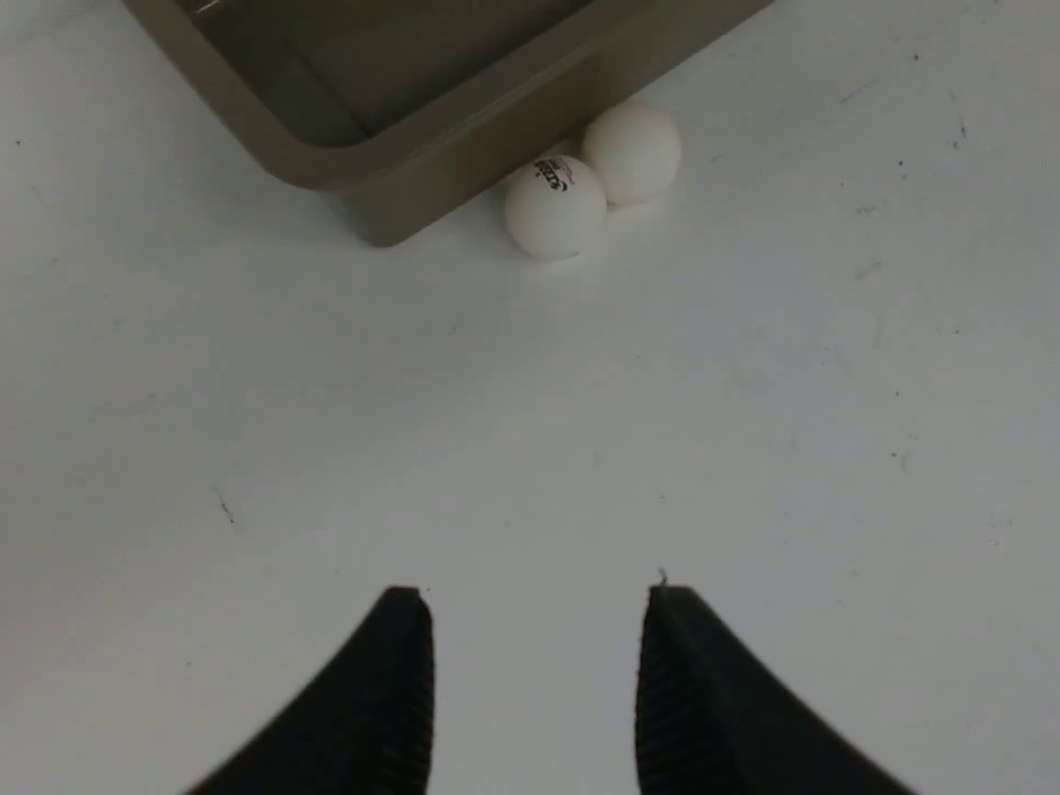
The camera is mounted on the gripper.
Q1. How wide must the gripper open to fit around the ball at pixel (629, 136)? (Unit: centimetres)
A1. around 3.6 centimeters

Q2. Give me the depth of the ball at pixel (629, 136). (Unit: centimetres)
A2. around 39.0 centimeters

